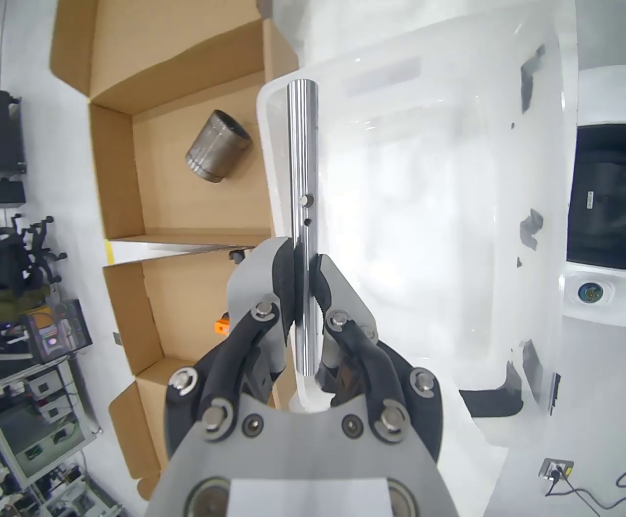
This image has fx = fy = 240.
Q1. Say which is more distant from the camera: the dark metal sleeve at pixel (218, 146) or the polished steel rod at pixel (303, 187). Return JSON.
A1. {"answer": "dark metal sleeve"}

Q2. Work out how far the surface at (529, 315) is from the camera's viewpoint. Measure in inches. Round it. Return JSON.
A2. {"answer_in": 9}

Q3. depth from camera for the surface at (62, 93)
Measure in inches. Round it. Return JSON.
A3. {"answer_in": 67}

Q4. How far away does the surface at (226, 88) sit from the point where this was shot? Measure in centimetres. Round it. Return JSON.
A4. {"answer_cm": 30}

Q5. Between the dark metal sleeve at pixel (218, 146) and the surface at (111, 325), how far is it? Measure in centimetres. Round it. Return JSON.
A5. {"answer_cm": 244}

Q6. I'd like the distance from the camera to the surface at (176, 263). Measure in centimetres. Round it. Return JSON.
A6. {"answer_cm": 40}

